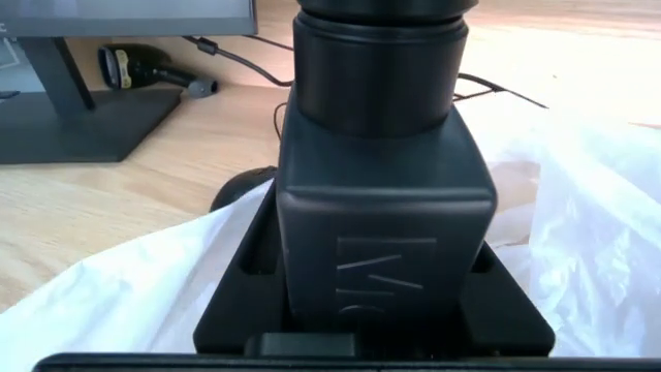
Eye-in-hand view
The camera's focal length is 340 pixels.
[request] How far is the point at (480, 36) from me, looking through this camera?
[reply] 39.1cm
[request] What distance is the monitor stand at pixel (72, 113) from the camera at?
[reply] 38.5cm
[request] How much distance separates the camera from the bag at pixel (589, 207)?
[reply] 15.1cm
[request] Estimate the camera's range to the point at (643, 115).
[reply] 38.8cm
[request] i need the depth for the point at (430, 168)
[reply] 5.8cm
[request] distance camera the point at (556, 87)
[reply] 39.7cm
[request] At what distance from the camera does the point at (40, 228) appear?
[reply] 25.7cm
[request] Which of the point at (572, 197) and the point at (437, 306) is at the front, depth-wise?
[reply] the point at (437, 306)
